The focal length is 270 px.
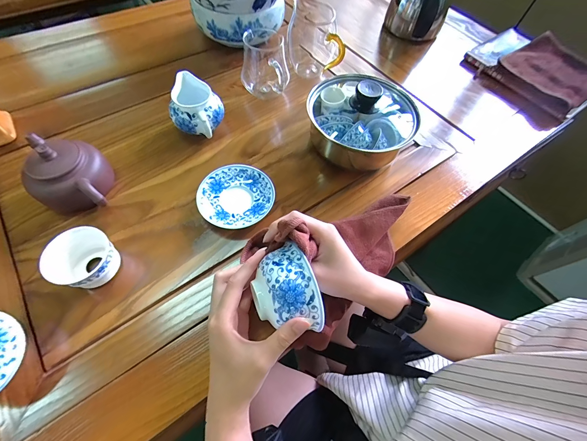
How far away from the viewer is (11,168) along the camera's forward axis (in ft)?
1.323

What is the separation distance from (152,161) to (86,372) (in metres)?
0.289

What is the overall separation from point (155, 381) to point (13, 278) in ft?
0.716

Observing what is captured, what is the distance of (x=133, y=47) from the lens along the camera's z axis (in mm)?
588

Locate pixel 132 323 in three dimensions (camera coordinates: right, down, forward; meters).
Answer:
(-0.181, 0.115, 0.306)

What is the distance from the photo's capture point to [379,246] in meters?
0.365

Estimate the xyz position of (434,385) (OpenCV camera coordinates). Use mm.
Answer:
(170, 199, 328)

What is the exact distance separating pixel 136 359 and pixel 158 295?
0.222 feet

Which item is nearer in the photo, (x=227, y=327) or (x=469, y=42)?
(x=227, y=327)

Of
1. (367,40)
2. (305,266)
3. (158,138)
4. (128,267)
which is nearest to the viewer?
(305,266)

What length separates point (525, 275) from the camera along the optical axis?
129.0 cm

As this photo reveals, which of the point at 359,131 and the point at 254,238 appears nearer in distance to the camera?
the point at 254,238

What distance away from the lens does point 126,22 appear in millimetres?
636

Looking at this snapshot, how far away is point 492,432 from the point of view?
22.4 cm

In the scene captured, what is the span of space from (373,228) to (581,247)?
48.18 inches

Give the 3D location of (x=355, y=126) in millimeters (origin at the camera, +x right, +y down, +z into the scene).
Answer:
(89, -135, 389)

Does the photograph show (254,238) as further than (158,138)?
No

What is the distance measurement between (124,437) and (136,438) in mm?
11

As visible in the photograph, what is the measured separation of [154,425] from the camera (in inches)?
10.38

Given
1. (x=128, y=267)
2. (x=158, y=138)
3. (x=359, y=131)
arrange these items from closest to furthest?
(x=128, y=267)
(x=359, y=131)
(x=158, y=138)

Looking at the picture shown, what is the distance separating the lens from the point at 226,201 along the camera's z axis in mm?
377

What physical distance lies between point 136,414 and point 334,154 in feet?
1.285

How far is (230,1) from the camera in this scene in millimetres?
495
